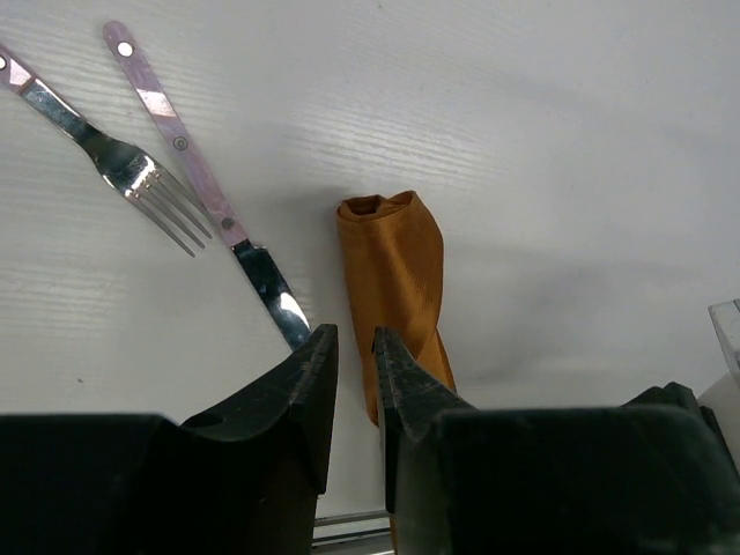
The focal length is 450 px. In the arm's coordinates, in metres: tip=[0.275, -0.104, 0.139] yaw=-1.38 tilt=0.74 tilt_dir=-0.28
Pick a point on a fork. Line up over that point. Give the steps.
Fork: pixel (124, 167)
Spot straight below the gripper: (277, 262)
Error right in the image: about -0.074 m
Error up in the image: about 0.055 m
Image right, in the arm's axes = (cos(yaw), sin(yaw)) = (cos(-1.38), sin(-1.38)) = (0.190, -0.982)
Image up, in the arm's axes = (-sin(yaw), cos(yaw)) = (0.982, 0.190)
Move = error right * image right + error up * image up = -0.074 * (0.190, -0.982) + 0.055 * (0.982, 0.190) = (0.040, 0.083) m
Target = tip + move = (0.275, -0.104) + (0.040, 0.083) = (0.315, -0.021) m
Length of the move = sqrt(0.040^2 + 0.083^2) = 0.092 m
Already lined up (within 0.02 m)? 0.092 >= 0.02, so no
